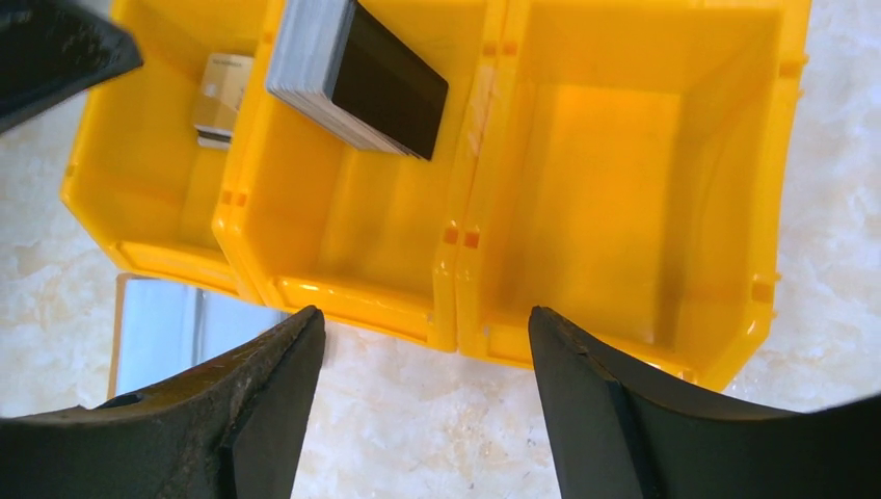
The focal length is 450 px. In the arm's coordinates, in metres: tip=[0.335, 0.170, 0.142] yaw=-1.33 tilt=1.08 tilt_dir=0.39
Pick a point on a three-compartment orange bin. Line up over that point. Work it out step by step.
Three-compartment orange bin: pixel (588, 207)
Where the gripper would land: (467, 322)
Error right in the picture ≈ 0.062 m
Error up in the picture ≈ 0.067 m
Picture right, in the arm's axes = (cos(yaw), sin(yaw)) = (cos(-1.33), sin(-1.33)) = (0.238, -0.971)
Picture up, in the arm's axes = (-sin(yaw), cos(yaw)) = (0.971, 0.238)
Move = error right * picture right + error up * picture up = 0.062 * (0.238, -0.971) + 0.067 * (0.971, 0.238) = (0.080, -0.044) m
Target = tip + move = (0.335, 0.170) + (0.080, -0.044) = (0.415, 0.126) m
Length of the move = sqrt(0.080^2 + (-0.044)^2) = 0.091 m
Lined up already (within 0.02 m)? 0.091 >= 0.02, so no
